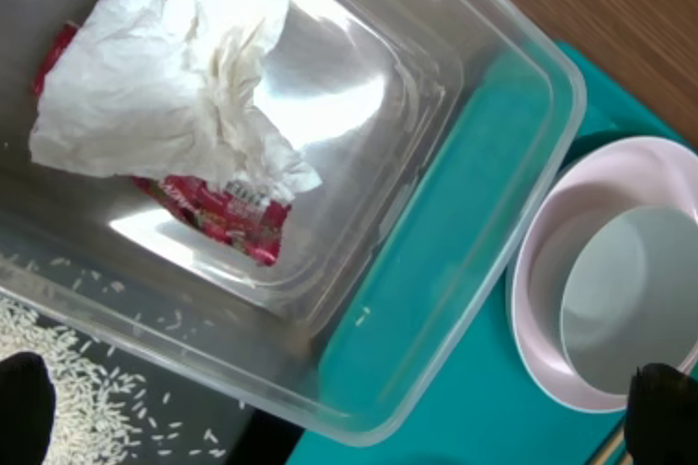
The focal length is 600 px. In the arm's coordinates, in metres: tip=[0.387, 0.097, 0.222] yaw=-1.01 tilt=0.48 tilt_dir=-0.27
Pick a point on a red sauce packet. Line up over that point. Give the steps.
Red sauce packet: at (239, 217)
Where the gripper would land: (190, 192)
Error right in the image ≈ 0.023 m
Error up in the image ≈ -0.014 m
Image right, in the arm's axes = (cos(yaw), sin(yaw)) = (cos(-1.01), sin(-1.01)) = (0.532, -0.847)
Image up, in the arm's axes = (-sin(yaw), cos(yaw)) = (0.847, 0.532)
Move = error right * image right + error up * image up = 0.023 * (0.532, -0.847) + (-0.014) * (0.847, 0.532) = (0.000, -0.027) m
Target = tip + move = (0.387, 0.097) + (0.000, -0.027) = (0.387, 0.070) m
Distance to move = sqrt(0.000^2 + (-0.027)^2) = 0.027 m
Lined up before the move (within 0.02 m)? 0.027 >= 0.02, so no
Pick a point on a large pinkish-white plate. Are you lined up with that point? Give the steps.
Large pinkish-white plate: at (643, 171)
Where the gripper would land: (190, 192)
Error right in the image ≈ 0.296 m
Error up in the image ≈ -0.006 m (as if seen from straight overhead; perspective puts the point's pixel above the landing spot)
Image right, in the arm's axes = (cos(yaw), sin(yaw)) = (cos(-1.01), sin(-1.01)) = (0.532, -0.847)
Image up, in the arm's axes = (-sin(yaw), cos(yaw)) = (0.847, 0.532)
Move = error right * image right + error up * image up = 0.296 * (0.532, -0.847) + (-0.006) * (0.847, 0.532) = (0.152, -0.254) m
Target = tip + move = (0.387, 0.097) + (0.152, -0.254) = (0.539, -0.157) m
Distance to move = sqrt(0.152^2 + (-0.254)^2) = 0.296 m
Lined up (within 0.02 m)? 0.296 >= 0.02, so no
